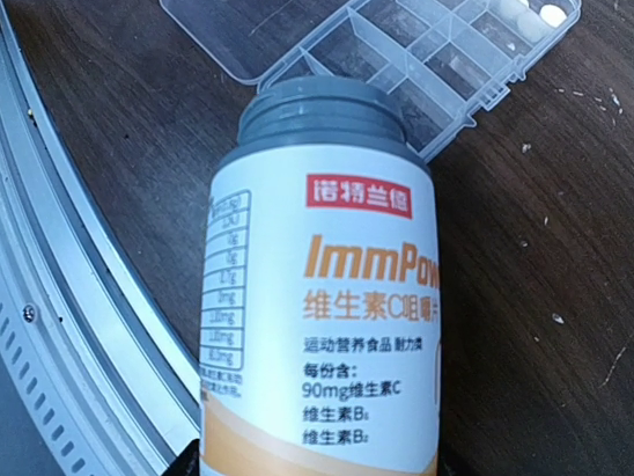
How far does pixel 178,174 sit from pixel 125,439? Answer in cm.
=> 13.1
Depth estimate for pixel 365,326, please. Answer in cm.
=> 6.2
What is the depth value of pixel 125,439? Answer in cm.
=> 15.9
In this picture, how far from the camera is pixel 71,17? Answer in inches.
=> 8.2
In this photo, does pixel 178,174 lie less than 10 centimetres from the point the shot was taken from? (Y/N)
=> N
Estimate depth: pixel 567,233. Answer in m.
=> 0.124
